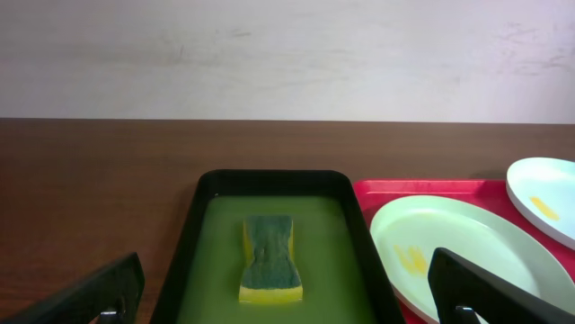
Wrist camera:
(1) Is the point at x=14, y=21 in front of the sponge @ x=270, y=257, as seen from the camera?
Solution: Nope
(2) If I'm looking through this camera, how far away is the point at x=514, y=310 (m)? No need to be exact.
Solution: Depth: 0.06 metres.
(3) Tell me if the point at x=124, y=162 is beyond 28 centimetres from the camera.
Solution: Yep
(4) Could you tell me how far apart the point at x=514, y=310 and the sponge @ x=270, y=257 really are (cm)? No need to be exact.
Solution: About 23 centimetres.
